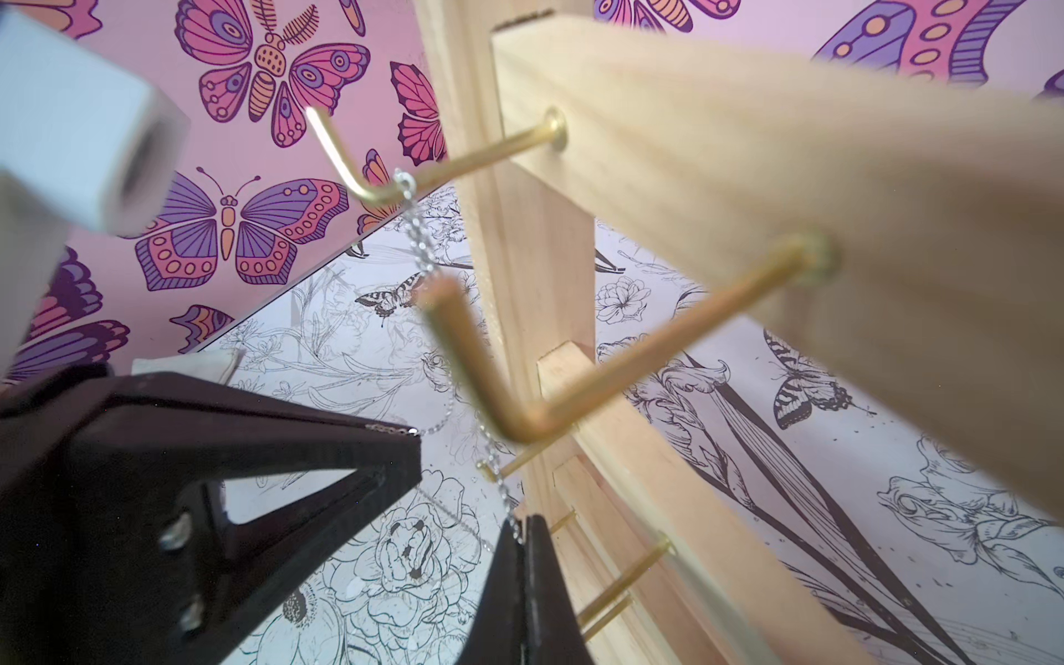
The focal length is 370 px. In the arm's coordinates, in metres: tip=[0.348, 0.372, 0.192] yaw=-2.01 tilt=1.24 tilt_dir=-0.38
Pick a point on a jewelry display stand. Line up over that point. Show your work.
Jewelry display stand: at (748, 144)
Spot straight below the gripper: (574, 640)
Offset right in the image ≈ 0.040 m
Offset up in the image ≈ 0.016 m
Image right, in the arm's axes = (cos(yaw), sin(yaw)) = (cos(-2.01), sin(-2.01)) = (-0.425, -0.905)
Image up, in the arm's axes = (-sin(yaw), cos(yaw)) = (0.905, -0.425)
Move = offset right × image right + offset up × image up = 0.040 × (-0.425, -0.905) + 0.016 × (0.905, -0.425) = (-0.003, -0.043) m
Target = tip + move = (0.348, 0.372) + (-0.003, -0.043) = (0.345, 0.329) m
Distance to move = √((-0.003)² + (-0.043)²) = 0.043 m
Lined up before the move (within 0.02 m)? 0.043 ≥ 0.02, so no
